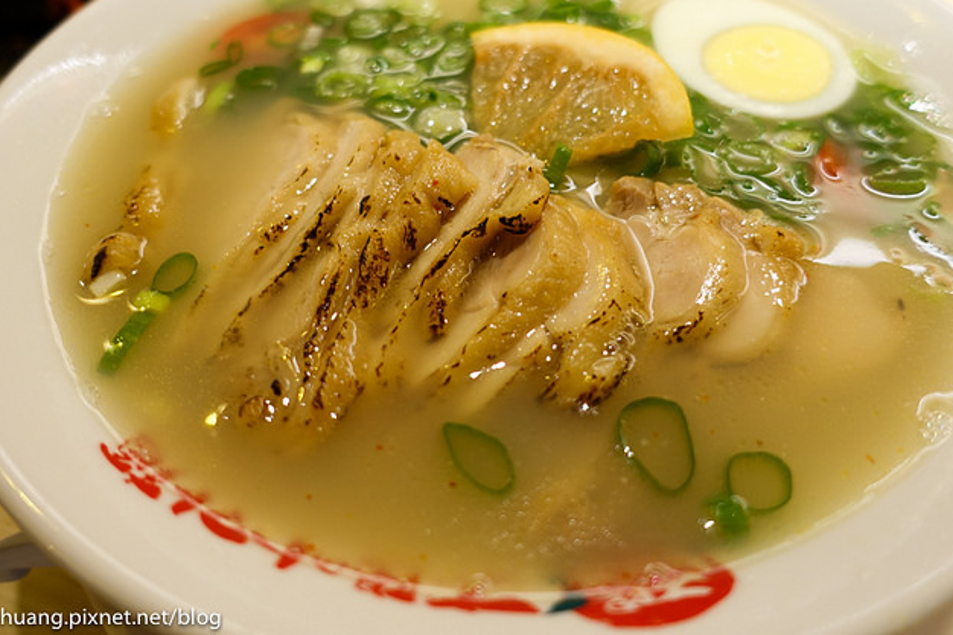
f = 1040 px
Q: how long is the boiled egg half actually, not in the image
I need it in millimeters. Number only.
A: 49
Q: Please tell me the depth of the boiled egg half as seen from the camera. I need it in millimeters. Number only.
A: 243
